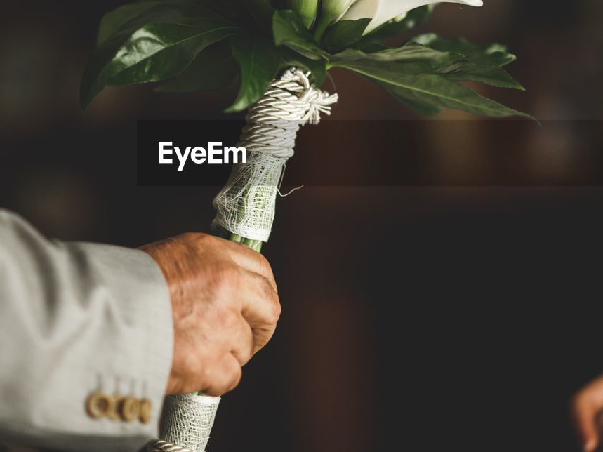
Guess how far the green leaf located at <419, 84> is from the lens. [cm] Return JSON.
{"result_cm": 63.0}
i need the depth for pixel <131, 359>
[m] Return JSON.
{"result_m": 0.558}
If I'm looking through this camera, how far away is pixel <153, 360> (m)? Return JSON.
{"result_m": 0.562}
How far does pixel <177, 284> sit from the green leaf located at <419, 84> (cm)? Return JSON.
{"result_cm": 19.4}
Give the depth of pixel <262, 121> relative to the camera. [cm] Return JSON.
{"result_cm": 63.2}
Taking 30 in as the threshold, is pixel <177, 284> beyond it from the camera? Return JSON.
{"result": false}
